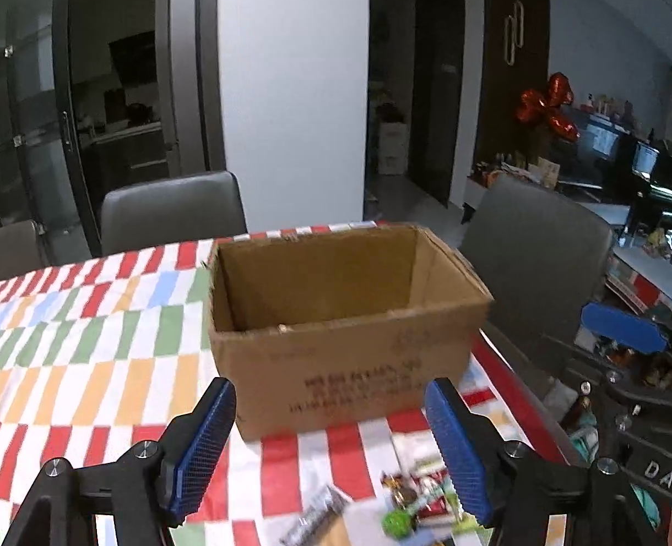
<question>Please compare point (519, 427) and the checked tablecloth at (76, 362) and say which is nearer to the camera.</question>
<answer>That's point (519, 427).</answer>
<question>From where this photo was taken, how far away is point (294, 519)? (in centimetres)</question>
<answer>About 23.5 cm.</answer>
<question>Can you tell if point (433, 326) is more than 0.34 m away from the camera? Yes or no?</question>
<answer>No</answer>
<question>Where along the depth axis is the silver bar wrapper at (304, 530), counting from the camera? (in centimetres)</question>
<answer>Roughly 21.6 cm.</answer>
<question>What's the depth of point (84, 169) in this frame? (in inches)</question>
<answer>Its depth is about 49.0 in.</answer>
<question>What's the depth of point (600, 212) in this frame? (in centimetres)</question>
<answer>It's 231.0 cm away.</answer>
